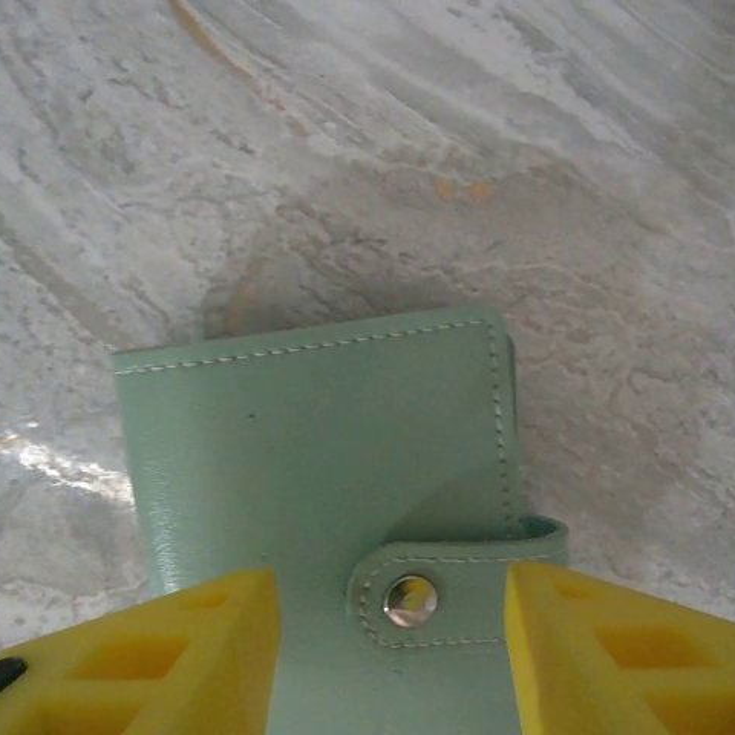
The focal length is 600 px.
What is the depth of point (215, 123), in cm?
11.8
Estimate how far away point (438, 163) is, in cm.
12.2
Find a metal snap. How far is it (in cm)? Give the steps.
Position in the image: (411, 599)
Opposite edges: (410, 574), (410, 627)
Apparent size = 627 − 574 = 53 px
Real size ≈ 1.0 cm
Depth = focal length × real size ÷ apparent size = 600 × 1.0 ÷ 53 = 11.3 cm
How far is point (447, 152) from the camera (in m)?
0.12
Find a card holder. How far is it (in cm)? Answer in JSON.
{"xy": [310, 461], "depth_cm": 10.9}
